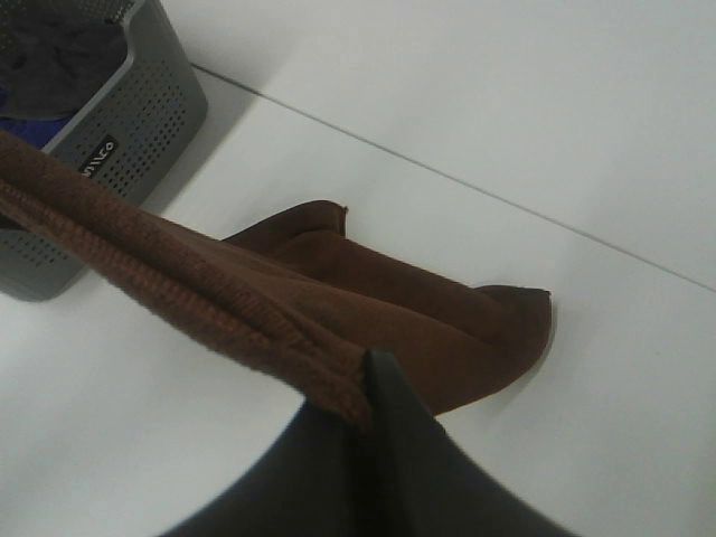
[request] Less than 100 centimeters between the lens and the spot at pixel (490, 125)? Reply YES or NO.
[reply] YES
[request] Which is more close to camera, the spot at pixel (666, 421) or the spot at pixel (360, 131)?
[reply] spot at pixel (666, 421)
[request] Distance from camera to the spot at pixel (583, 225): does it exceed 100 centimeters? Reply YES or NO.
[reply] NO
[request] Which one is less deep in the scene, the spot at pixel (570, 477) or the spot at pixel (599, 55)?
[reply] spot at pixel (570, 477)
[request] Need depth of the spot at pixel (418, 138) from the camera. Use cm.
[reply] 64.9
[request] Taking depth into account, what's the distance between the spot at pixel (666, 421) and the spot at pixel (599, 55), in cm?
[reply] 41.6
